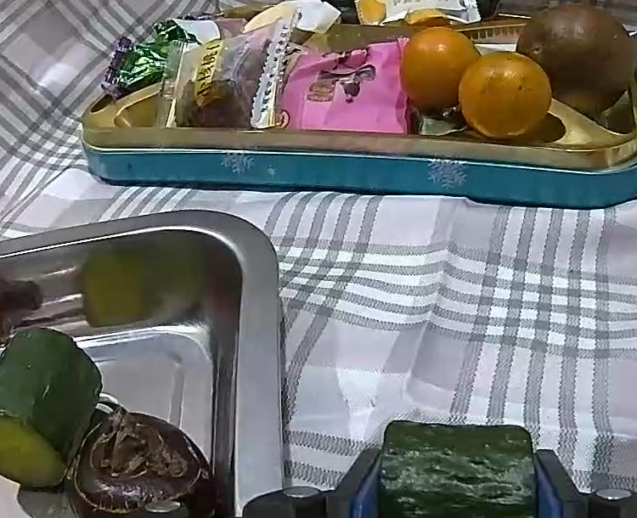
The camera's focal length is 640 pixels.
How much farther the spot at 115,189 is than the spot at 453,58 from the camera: 0.067 metres.
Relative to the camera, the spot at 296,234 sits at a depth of 0.270 metres.
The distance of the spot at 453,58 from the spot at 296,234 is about 0.101 metres.
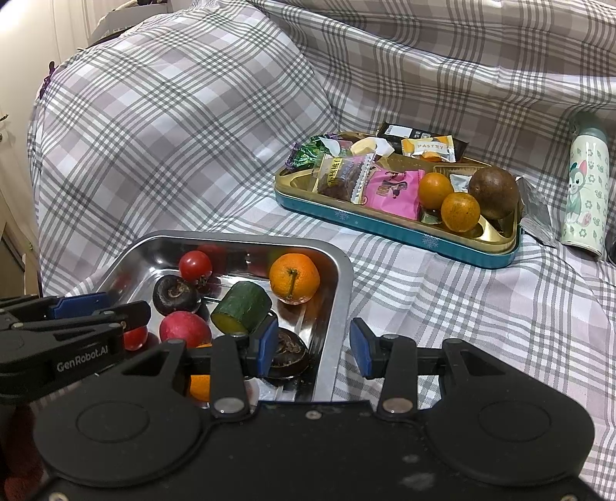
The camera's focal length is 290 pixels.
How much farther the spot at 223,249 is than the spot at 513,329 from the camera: 0.075 metres.
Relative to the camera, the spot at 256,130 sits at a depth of 0.391 metres.
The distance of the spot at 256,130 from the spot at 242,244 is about 0.215 metres.
